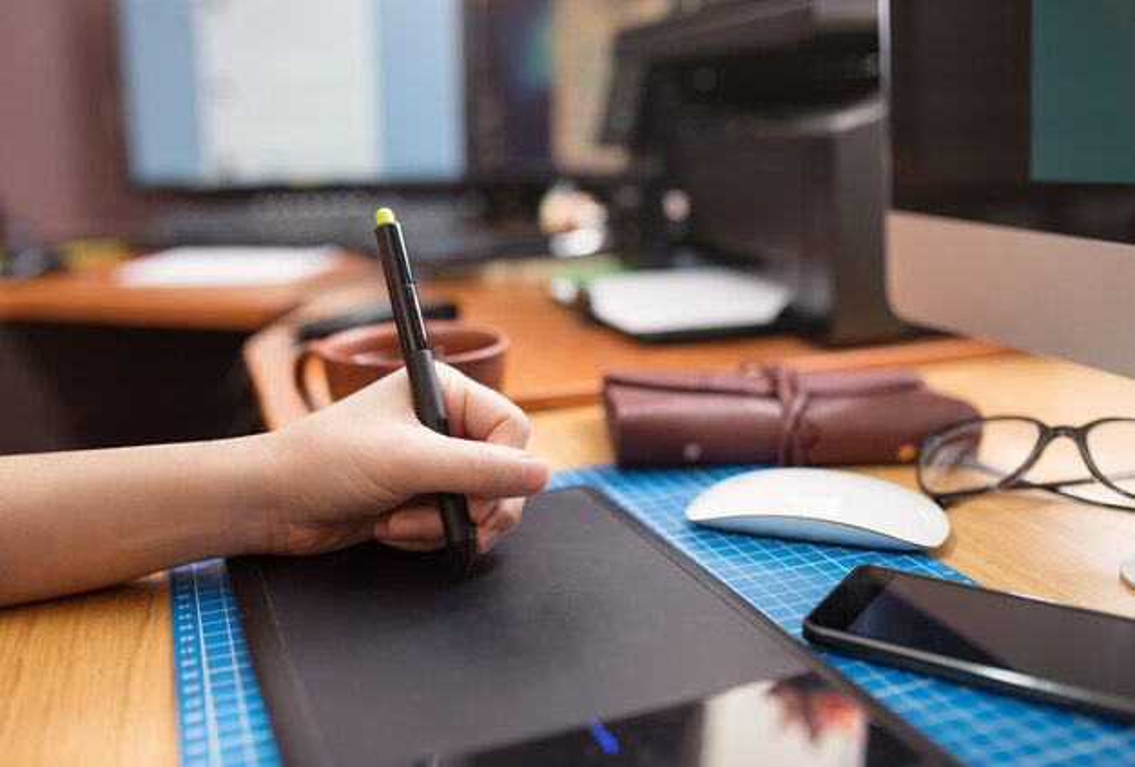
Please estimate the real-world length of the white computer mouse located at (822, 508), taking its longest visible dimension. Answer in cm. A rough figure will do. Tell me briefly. It measures roughly 12cm.
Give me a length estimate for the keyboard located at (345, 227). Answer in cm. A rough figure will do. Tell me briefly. It's about 40cm long.
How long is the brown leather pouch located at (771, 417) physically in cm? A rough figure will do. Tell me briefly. Around 19cm long.
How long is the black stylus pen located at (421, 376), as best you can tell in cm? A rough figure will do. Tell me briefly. Looks like 17cm.
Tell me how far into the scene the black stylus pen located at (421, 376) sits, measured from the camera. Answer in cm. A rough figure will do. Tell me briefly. Estimated at 73cm.
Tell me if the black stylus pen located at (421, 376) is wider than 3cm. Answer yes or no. No
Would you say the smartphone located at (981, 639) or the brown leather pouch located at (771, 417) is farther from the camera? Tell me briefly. the brown leather pouch
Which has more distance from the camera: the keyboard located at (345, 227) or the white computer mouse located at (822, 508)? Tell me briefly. It's the keyboard.
